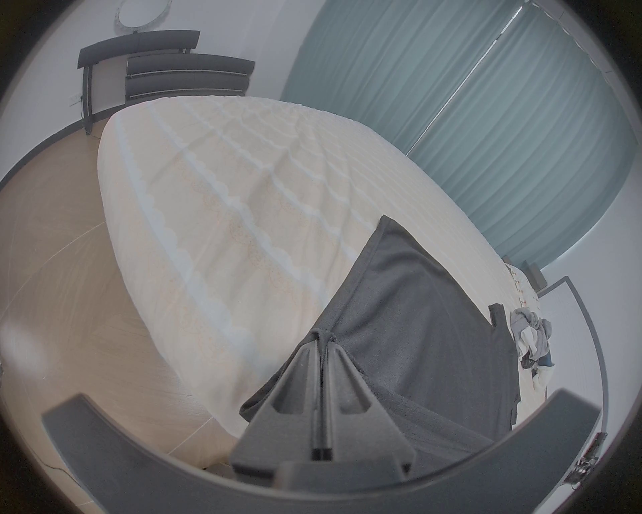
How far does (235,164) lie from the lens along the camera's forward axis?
20.7 cm

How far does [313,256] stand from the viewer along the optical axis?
179 mm

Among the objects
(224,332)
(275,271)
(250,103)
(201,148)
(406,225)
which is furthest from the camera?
(250,103)

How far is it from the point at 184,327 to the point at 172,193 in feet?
0.452

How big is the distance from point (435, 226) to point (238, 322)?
517 mm

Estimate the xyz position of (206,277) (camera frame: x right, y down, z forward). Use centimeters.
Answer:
(-8.9, 1.5, 12.1)

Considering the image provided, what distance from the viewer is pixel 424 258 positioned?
0.853ft

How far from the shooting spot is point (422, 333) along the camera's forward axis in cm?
17.4

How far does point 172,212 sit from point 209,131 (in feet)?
0.664

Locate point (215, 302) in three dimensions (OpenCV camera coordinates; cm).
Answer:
(-7.8, 3.3, 11.6)

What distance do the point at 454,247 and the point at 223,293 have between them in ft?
1.839

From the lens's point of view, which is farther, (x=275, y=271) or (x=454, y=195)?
(x=454, y=195)

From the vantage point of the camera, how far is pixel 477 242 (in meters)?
0.688

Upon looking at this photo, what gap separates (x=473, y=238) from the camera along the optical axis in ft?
2.286

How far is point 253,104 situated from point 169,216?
478 mm

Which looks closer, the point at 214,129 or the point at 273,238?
the point at 273,238

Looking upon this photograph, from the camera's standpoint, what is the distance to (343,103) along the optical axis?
53.13 inches

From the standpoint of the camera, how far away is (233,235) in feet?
0.491

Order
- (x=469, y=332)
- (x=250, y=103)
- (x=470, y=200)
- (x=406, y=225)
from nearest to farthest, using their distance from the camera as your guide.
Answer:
(x=469, y=332)
(x=406, y=225)
(x=250, y=103)
(x=470, y=200)

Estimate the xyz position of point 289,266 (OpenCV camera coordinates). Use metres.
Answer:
(-0.030, 0.008, 0.162)

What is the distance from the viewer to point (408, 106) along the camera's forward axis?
1.074 metres

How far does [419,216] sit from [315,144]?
0.314 metres
